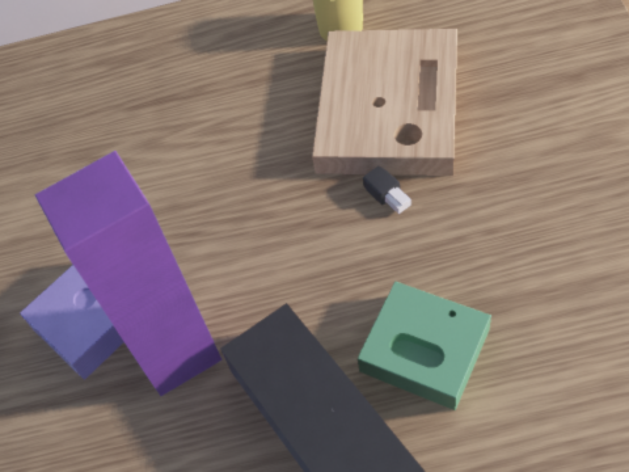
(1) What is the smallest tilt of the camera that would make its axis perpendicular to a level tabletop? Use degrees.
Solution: 33 deg.
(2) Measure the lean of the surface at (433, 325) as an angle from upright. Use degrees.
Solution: 90 deg.
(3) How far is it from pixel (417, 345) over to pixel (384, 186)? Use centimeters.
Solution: 12 cm.
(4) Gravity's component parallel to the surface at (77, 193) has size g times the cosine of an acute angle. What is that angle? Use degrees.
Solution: 90 deg.
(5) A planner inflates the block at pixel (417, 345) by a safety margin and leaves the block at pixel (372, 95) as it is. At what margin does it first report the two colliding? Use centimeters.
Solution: 10 cm.
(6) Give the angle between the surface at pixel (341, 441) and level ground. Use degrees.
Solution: 0 deg.
